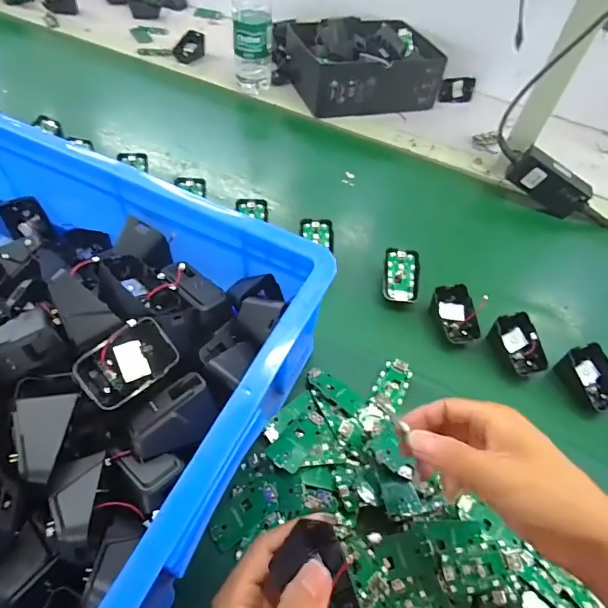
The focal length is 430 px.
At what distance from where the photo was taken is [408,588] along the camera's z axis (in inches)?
13.69

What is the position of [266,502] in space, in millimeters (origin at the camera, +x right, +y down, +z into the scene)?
(-32, 170, 368)

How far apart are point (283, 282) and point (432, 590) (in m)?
0.282

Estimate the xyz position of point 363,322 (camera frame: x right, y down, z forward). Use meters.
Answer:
(0.128, 0.040, 0.933)

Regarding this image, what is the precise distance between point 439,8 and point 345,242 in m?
0.476

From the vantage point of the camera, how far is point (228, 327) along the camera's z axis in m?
0.396

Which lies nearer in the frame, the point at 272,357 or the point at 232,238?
the point at 272,357

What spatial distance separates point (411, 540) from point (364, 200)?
63.9 cm

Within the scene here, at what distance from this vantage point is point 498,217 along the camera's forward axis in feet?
2.398

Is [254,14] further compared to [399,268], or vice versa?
[254,14]

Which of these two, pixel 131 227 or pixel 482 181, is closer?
pixel 131 227

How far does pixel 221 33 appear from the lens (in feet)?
3.143

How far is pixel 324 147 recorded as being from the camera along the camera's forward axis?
0.851 m

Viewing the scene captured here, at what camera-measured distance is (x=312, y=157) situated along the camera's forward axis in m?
0.877

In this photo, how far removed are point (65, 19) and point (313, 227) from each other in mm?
826

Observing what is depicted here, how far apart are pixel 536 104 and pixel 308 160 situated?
0.421 meters

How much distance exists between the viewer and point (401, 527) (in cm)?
37.2

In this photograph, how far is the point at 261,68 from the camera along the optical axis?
80.2 cm

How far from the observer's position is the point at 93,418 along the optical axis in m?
0.324

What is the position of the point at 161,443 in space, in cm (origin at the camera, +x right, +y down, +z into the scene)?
(-10.2, 9.9, 30.5)

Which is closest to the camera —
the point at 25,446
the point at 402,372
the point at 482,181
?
the point at 25,446

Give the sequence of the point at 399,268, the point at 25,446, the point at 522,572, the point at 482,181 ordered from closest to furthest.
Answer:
the point at 25,446, the point at 522,572, the point at 399,268, the point at 482,181

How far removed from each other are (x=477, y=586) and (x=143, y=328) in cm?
33.5
